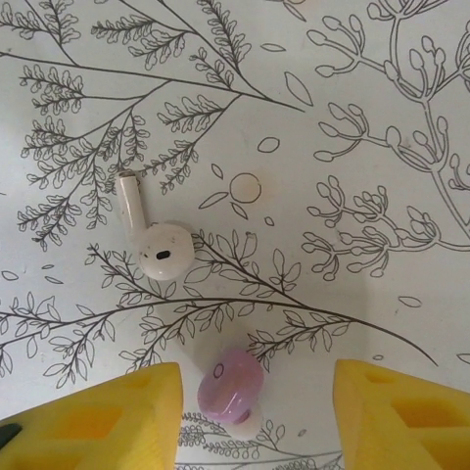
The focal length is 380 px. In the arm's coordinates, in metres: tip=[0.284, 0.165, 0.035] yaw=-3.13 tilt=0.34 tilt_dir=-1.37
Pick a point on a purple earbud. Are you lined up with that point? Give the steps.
Purple earbud: at (236, 388)
Going straight down, the gripper lands at: (262, 343)
Offset right in the picture ~ -0.007 m
Offset up in the picture ~ -0.010 m
Picture right, in the arm's axes = (cos(yaw), sin(yaw)) = (cos(-3.13), sin(-3.13)) = (-1.000, -0.012)
Picture up, in the arm's axes = (-sin(yaw), cos(yaw)) = (0.012, -1.000)
Move = offset right * picture right + offset up * picture up = -0.007 * (-1.000, -0.012) + (-0.010) * (0.012, -1.000) = (0.007, 0.010) m
New position = tip + move = (0.284, 0.165) + (0.007, 0.010) = (0.291, 0.175) m
Length of the move = sqrt(0.007**2 + 0.010**2) = 0.012 m
Lined up (within 0.02 m)? 0.012 < 0.02, so yes
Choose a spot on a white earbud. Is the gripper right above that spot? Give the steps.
White earbud: at (158, 240)
Going straight down, the gripper lands at: (262, 343)
Offset right in the picture ~ -0.027 m
Offset up in the picture ~ 0.033 m
Picture right, in the arm's axes = (cos(yaw), sin(yaw)) = (cos(-3.13), sin(-3.13)) = (-1.000, -0.012)
Picture up, in the arm's axes = (-sin(yaw), cos(yaw)) = (0.012, -1.000)
Move = offset right * picture right + offset up * picture up = -0.027 * (-1.000, -0.012) + 0.033 * (0.012, -1.000) = (0.027, -0.033) m
New position = tip + move = (0.284, 0.165) + (0.027, -0.033) = (0.311, 0.132) m
Length of the move = sqrt(0.027**2 + (-0.033)**2) = 0.043 m
Lined up (within 0.02 m)? 0.043 >= 0.02, so no
